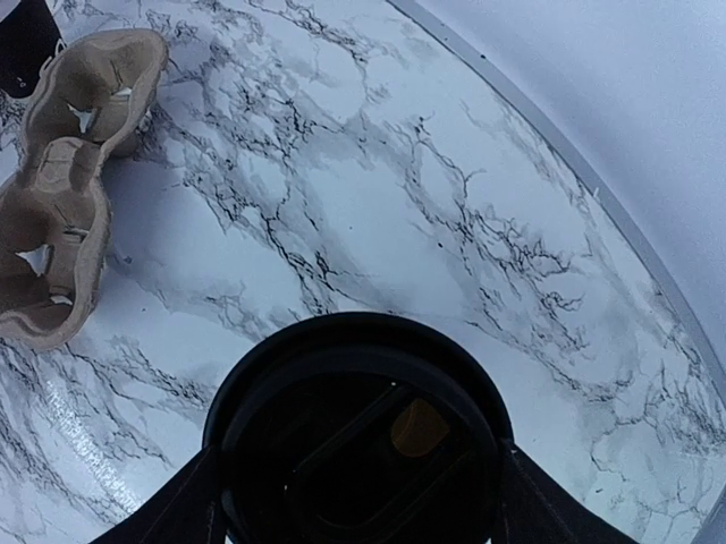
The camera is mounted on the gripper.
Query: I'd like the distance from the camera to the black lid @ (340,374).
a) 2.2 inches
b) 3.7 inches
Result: b
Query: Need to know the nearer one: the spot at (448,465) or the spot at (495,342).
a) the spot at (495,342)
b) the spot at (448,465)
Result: b
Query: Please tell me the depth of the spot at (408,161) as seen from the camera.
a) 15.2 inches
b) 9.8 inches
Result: b
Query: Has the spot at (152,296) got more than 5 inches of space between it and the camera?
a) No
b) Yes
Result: b
